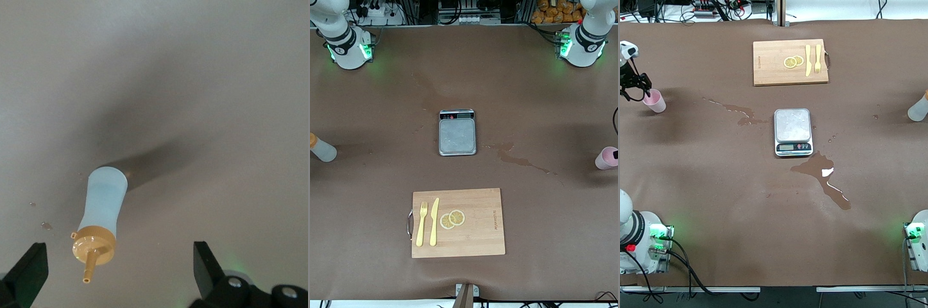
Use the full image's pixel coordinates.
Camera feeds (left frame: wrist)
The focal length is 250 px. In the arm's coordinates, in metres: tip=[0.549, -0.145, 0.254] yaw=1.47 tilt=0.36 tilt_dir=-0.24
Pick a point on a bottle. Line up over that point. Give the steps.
Bottle: at (103, 204)
Where the gripper would land: (137, 118)
Offset right in the image ≈ -0.046 m
Offset up in the image ≈ -0.100 m
Image right, in the arm's axes = (cos(yaw), sin(yaw)) = (cos(1.47), sin(1.47)) = (0.101, 0.995)
Image up, in the arm's axes = (-sin(yaw), cos(yaw)) = (-0.995, 0.101)
Move = offset right * image right + offset up * image up = -0.046 * (0.101, 0.995) + (-0.100) * (-0.995, 0.101) = (0.095, -0.056) m
Target = tip + move = (0.549, -0.145) + (0.095, -0.056) = (0.644, -0.201) m
Length of the move = sqrt(0.095^2 + (-0.056)^2) = 0.110 m
Lined up to begin with (within 0.02 m)? 0.110 >= 0.02, so no
